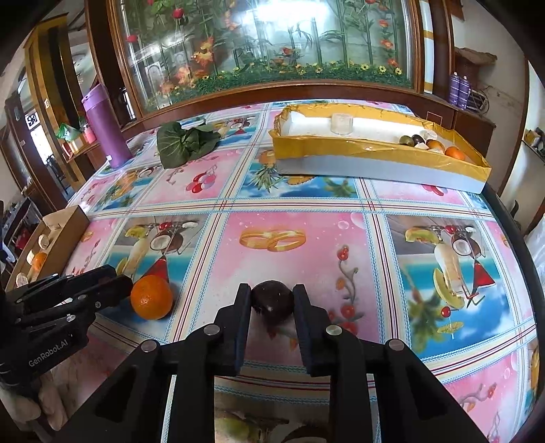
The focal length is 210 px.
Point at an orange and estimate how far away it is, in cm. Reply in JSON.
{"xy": [150, 294], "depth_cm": 12.3}
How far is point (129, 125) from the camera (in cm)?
108.8
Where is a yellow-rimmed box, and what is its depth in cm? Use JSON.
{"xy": [307, 148], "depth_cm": 19.2}
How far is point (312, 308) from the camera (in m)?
0.092
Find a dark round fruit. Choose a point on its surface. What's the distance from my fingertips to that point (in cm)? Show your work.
Where the fingertips would meet: pixel (271, 292), depth ≈ 12.9 cm
Dark round fruit: pixel (271, 297), depth ≈ 11.2 cm
Forward = object depth - fingertip depth = 11.2 - 12.9 = -1.7 cm
Right of the fingertips ≈ 0.0 cm
Down from the fingertips ≈ -0.2 cm
Distance = √(forward² + right² + down²) = √((-1.7)² + 0.0² + (-0.2)²) = 1.7 cm
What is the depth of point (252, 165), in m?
0.258
